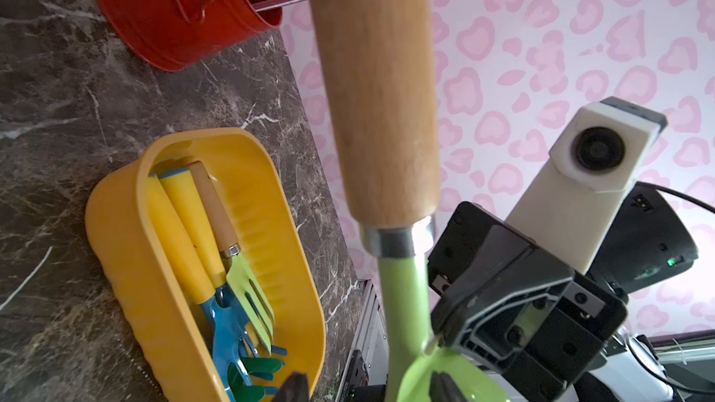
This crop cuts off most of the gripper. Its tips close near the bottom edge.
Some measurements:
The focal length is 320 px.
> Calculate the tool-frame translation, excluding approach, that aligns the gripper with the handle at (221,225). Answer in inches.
left: 5.4 in, down: 2.2 in
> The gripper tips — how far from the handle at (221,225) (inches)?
9.7 in
